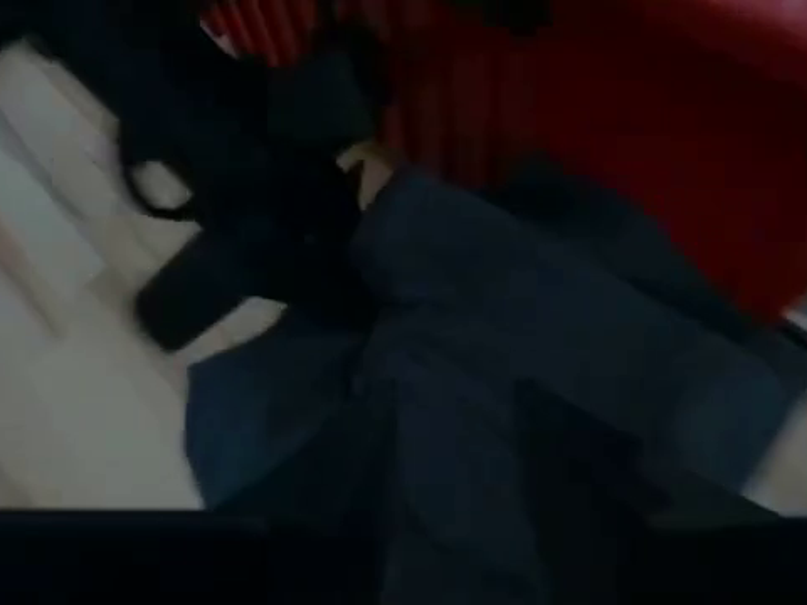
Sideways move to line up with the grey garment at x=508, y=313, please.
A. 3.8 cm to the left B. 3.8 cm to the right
B
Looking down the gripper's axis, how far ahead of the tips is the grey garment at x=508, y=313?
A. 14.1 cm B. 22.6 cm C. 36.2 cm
A
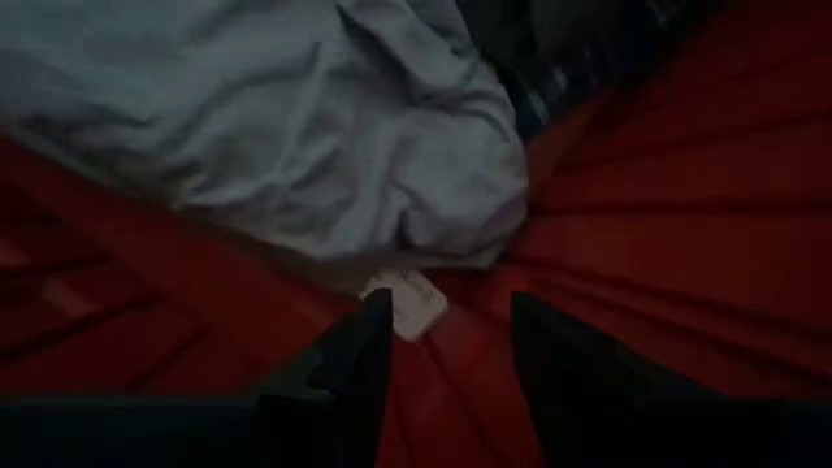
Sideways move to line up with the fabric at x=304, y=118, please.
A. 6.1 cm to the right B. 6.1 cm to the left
B
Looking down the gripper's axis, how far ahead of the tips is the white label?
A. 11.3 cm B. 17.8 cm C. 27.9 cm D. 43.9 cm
A
